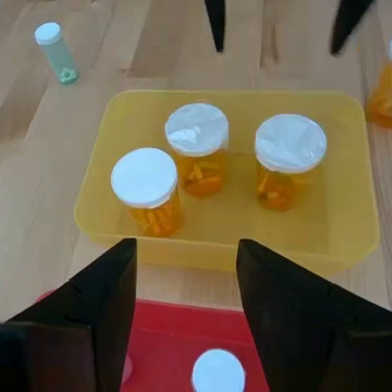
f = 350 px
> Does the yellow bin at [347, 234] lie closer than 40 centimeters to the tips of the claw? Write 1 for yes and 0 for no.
1
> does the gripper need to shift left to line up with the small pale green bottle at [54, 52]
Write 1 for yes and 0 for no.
1
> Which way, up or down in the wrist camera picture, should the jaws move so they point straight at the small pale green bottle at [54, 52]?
up
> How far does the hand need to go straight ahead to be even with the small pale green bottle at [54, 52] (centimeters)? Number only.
29.9
